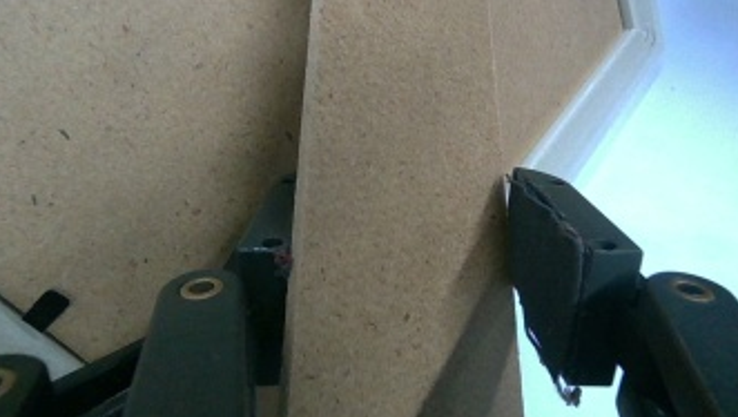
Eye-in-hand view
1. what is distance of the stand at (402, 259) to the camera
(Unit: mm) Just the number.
81
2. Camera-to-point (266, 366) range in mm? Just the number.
76
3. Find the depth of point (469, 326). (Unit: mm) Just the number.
83
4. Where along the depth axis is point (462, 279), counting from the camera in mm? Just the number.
85
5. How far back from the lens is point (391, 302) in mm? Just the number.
78
